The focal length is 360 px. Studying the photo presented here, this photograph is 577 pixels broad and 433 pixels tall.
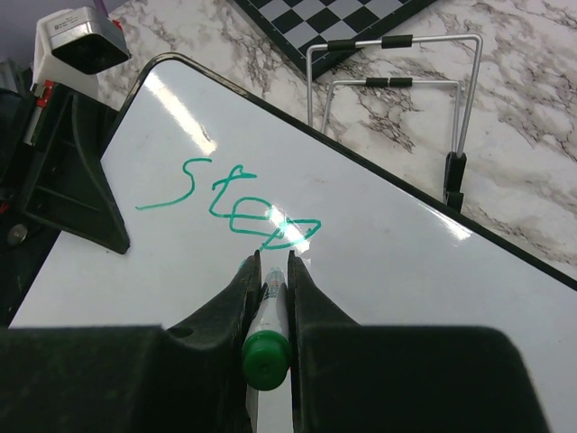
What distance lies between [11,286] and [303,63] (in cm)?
46.0

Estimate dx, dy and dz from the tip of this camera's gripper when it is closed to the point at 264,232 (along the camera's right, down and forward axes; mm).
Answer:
(-13, -10, 103)

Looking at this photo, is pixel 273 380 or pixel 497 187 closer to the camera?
pixel 273 380

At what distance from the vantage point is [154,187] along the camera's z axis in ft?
0.881

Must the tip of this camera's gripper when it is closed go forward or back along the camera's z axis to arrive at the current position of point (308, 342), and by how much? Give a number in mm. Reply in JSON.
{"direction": "back", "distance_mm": 108}

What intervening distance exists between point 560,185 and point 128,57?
41.2 cm

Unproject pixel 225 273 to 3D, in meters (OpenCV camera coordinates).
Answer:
(-0.047, 0.040, 0.254)

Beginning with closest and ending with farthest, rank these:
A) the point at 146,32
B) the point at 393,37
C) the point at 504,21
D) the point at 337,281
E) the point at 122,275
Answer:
the point at 337,281 < the point at 122,275 < the point at 393,37 < the point at 504,21 < the point at 146,32

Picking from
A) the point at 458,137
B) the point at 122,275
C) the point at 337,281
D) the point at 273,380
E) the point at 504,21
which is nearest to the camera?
the point at 273,380

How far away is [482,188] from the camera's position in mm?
358

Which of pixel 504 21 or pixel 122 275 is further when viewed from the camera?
pixel 504 21

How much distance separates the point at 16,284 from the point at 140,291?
0.285 metres

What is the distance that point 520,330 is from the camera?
21.6cm

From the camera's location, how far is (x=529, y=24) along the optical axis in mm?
422

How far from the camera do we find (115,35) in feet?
0.884

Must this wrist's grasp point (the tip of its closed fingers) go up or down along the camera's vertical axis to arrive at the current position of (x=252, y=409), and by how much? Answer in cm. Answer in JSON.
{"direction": "down", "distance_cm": 3.7}

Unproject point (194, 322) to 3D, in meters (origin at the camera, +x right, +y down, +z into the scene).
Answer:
(-0.023, 0.025, 0.084)

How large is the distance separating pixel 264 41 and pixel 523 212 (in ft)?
1.310

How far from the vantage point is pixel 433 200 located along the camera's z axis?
0.772 feet

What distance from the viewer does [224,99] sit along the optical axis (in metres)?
0.263

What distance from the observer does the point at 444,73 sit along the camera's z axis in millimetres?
421

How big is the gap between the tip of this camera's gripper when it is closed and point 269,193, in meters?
0.111

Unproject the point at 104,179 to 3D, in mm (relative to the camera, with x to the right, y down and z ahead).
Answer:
(-144, -30, 271)

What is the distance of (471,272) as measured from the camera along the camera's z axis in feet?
0.739

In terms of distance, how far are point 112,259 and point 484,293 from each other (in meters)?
0.265

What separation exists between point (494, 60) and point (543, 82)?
5.8 centimetres

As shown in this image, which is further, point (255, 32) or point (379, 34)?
point (255, 32)
